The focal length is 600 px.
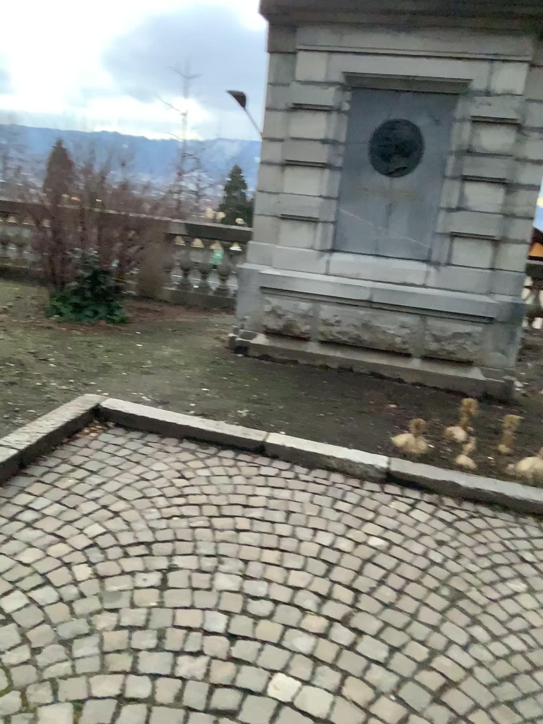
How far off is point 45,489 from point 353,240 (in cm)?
318

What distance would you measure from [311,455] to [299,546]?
0.84 metres

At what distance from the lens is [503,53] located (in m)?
4.36

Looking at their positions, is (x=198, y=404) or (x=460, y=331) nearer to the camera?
(x=198, y=404)

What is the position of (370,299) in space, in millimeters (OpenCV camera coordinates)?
(815, -442, 4867)

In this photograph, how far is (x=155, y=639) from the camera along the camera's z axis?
2.00 metres

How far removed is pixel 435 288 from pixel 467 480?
1.98 metres

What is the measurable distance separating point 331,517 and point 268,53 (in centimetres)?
373

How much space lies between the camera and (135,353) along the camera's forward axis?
4.75m

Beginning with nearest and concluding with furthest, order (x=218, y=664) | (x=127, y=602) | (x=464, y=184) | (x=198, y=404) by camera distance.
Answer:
(x=218, y=664)
(x=127, y=602)
(x=198, y=404)
(x=464, y=184)

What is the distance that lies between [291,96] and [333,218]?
3.31ft

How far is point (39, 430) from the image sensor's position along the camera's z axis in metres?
3.23

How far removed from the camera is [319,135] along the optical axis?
4.79 metres

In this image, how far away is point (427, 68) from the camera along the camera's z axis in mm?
4473

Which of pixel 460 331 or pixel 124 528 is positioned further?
pixel 460 331

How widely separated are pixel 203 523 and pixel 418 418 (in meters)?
1.73

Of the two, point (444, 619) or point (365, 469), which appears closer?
point (444, 619)

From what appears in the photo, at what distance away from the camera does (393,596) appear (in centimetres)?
236

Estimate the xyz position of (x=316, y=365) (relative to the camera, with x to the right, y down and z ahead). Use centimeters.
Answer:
(38, 9, 496)

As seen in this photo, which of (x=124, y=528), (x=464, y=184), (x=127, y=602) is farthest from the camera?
(x=464, y=184)

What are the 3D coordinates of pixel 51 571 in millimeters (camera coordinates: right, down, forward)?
(-834, 825, 2270)

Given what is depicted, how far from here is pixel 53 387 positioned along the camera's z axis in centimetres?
385

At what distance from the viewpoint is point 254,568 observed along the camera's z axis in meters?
2.44
